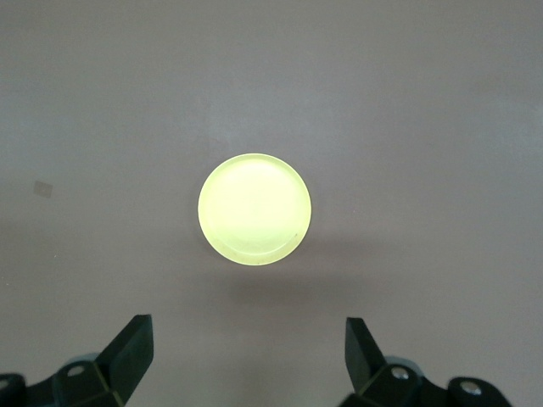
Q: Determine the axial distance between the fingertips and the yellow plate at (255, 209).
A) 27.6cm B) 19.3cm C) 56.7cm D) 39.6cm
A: D
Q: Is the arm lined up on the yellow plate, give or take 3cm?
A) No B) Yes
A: B
